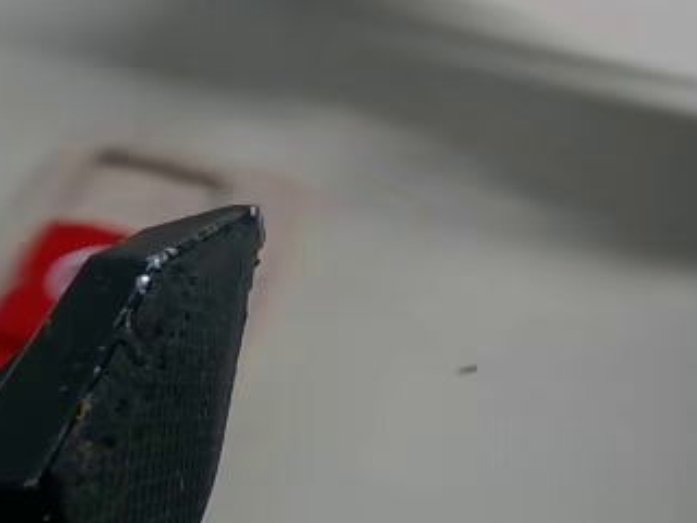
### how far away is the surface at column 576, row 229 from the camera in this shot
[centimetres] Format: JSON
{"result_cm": 22.6}

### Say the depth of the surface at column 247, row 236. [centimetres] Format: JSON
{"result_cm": 10.1}

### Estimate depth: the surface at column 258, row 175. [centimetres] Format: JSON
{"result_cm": 22.3}

